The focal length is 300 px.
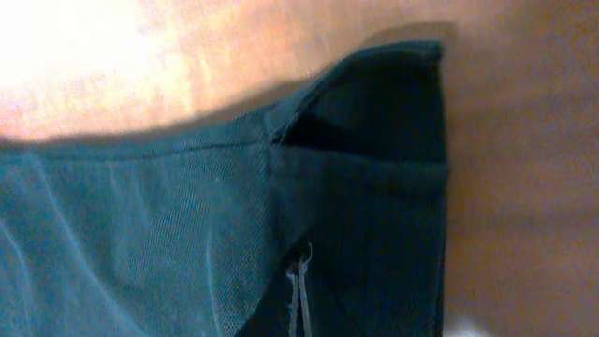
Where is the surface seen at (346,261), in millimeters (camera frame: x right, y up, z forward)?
(16, -29, 94)

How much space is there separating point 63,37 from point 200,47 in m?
0.085

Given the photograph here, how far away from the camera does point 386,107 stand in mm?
86

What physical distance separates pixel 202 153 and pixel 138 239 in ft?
0.180

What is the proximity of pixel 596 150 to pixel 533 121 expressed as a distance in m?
0.013

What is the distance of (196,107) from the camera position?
0.114 metres

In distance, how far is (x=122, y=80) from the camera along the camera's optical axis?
129 millimetres

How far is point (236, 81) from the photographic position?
105 mm

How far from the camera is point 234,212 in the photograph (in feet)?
0.364

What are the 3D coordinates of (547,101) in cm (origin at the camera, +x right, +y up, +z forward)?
(5.8, 1.5, 7.0)

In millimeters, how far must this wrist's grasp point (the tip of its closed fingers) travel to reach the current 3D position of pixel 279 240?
15

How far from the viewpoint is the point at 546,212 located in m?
0.072

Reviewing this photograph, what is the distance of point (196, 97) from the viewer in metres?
0.113

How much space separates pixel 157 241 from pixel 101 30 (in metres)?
0.096

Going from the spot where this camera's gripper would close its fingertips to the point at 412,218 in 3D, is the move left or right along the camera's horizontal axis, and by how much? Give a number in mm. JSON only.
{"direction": "right", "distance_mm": 33}

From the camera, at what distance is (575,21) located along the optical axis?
6.7cm

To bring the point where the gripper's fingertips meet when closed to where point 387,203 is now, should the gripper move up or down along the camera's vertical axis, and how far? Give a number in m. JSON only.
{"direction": "up", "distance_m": 0.024}

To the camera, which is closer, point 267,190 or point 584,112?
point 584,112

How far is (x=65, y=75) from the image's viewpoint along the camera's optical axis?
14.5 centimetres

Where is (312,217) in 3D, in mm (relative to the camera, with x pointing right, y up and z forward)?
(5, -16, 99)

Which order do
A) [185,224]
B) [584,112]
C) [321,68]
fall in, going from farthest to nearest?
[185,224] → [321,68] → [584,112]

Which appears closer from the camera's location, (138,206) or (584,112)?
(584,112)

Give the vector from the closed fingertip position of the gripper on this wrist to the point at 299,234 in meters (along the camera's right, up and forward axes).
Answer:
(0.001, 0.013, 0.006)

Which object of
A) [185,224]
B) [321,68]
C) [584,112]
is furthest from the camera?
[185,224]

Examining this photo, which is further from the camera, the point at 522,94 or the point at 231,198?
the point at 231,198

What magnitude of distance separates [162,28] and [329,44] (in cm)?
7.0

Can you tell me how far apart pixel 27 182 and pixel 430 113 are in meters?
0.205
